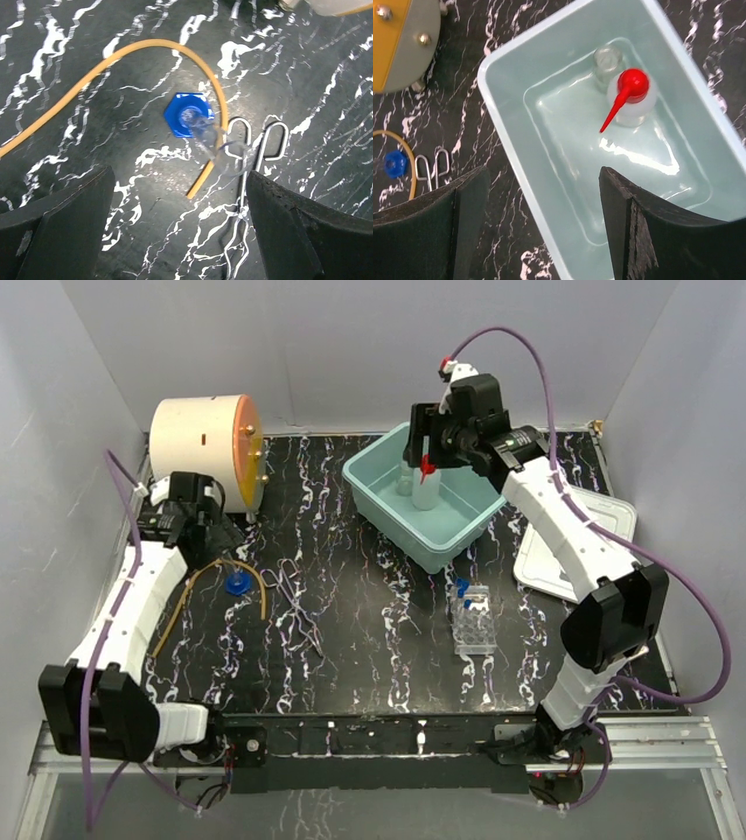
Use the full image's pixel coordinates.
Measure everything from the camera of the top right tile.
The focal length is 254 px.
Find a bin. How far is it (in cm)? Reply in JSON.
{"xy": [512, 140], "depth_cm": 28.9}
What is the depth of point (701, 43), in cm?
37.6
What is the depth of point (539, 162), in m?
0.336
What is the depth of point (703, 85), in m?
0.239
